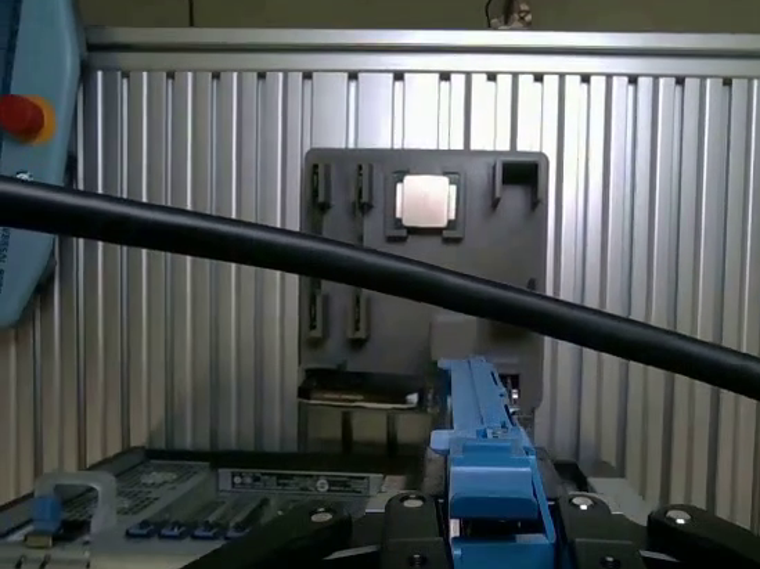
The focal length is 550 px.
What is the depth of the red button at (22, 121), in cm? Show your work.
True size: about 3.1 cm
Opposite edges: (22, 96), (22, 137)
Size in pixels = 137 - 96 = 41 px
Depth = focal length * true size / size in pixels = 550 * 3.1 / 41 = 41.6 cm
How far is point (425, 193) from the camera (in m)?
0.447
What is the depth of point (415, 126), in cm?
46.6
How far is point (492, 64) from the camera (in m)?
0.464
